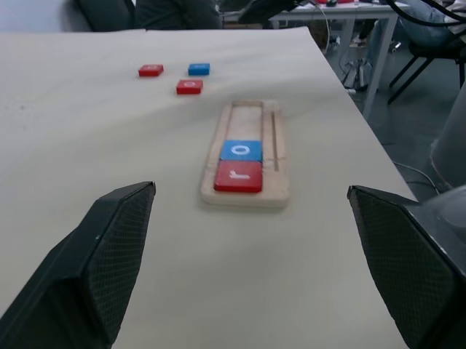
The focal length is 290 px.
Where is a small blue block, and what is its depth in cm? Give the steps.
Location: (198, 69)
Opposite edges: (188, 69), (210, 69)
Span in pixels = 210 - 188 = 22 px
True span ~ 2.9 cm
Distance from the camera = focal length * true span / span in pixels = 290 * 2.9 / 22 = 38.2 cm
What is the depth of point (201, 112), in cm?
29.9
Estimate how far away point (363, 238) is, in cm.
9.5
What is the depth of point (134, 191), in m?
0.085
